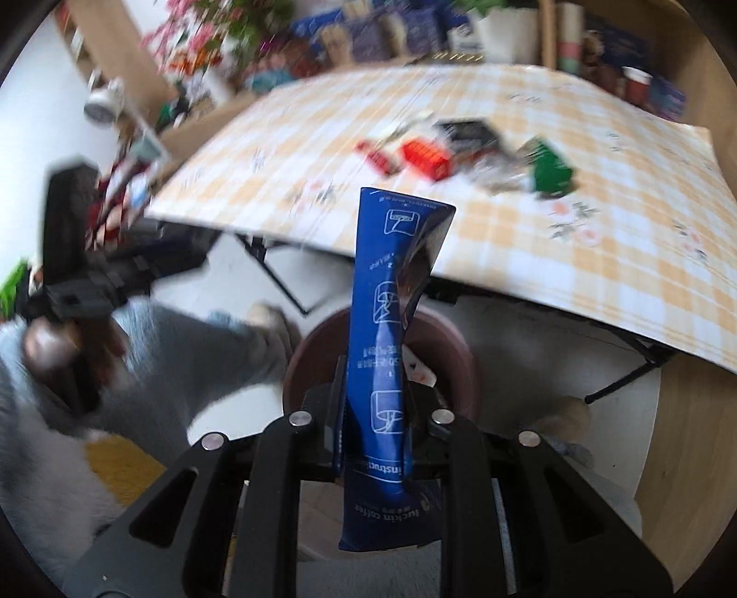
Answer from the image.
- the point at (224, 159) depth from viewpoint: 0.451 metres
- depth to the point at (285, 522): 0.040 metres
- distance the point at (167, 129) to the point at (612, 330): 2.083 metres
